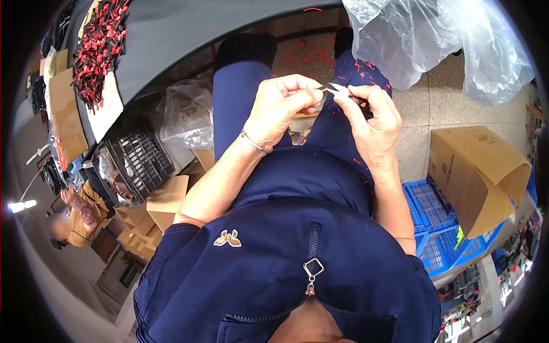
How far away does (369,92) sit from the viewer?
0.598 ft

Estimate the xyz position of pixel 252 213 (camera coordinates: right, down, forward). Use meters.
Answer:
(-0.033, 0.051, 0.196)

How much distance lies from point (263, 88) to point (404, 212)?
312 millimetres

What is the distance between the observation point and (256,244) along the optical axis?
0.540 ft

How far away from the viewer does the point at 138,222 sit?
1.314m

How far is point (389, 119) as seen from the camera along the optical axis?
6.97 inches

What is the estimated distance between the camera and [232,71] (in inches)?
11.66

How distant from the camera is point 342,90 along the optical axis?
208 mm

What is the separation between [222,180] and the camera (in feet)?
0.827

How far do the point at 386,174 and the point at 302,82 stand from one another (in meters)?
0.178

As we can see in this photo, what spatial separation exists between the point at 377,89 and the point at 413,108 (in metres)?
0.945

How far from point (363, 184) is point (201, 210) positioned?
1.000 ft

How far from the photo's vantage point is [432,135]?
799 mm

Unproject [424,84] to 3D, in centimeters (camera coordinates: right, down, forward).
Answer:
(83.2, -49.0, 67.2)

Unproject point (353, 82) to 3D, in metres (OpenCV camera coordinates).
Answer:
(0.138, -0.164, 0.284)

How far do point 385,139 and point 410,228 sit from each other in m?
0.217

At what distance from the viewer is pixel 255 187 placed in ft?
0.956
